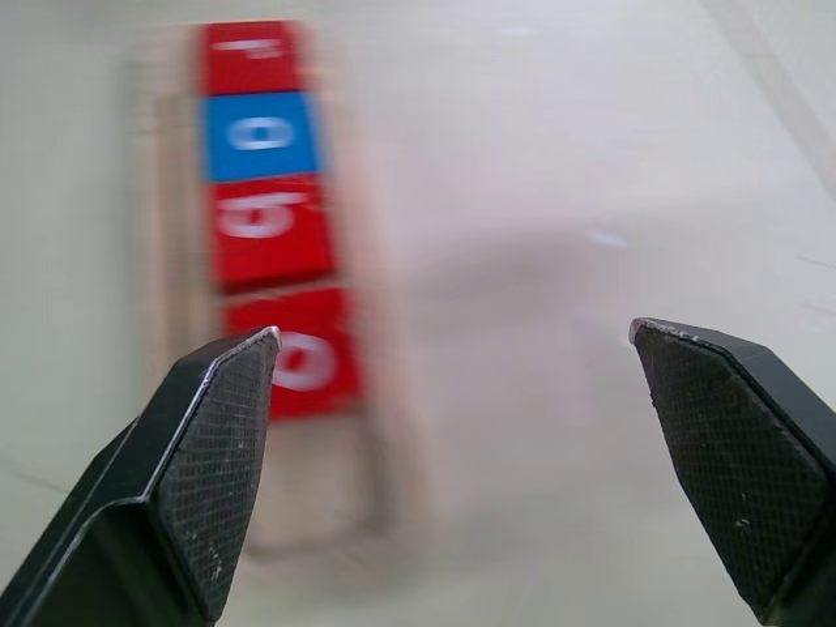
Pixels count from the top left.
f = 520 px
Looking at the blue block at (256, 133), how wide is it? 3.1 centimeters.
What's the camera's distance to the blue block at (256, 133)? 15.4 centimeters.
